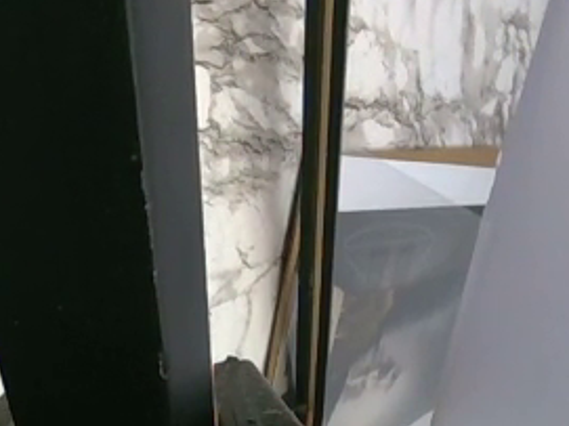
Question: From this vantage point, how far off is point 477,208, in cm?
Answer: 84.6 centimetres

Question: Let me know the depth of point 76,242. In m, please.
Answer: 0.081 metres

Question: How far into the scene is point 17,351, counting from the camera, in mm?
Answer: 89 millimetres

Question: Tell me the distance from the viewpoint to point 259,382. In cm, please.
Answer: 12.2 centimetres

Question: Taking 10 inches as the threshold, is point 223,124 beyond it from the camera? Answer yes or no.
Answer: yes

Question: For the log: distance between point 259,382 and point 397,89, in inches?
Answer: 20.0 inches

